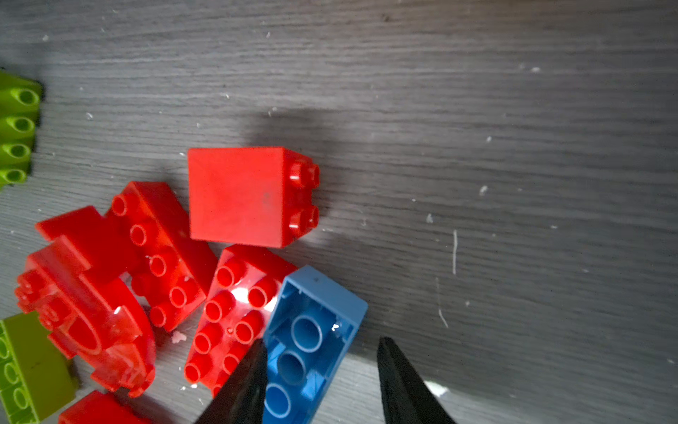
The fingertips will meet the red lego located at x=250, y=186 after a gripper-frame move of 2.7 cm left, 6.0 cm up and 1.2 cm forward.
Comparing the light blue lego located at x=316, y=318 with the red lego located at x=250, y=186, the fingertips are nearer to the light blue lego.
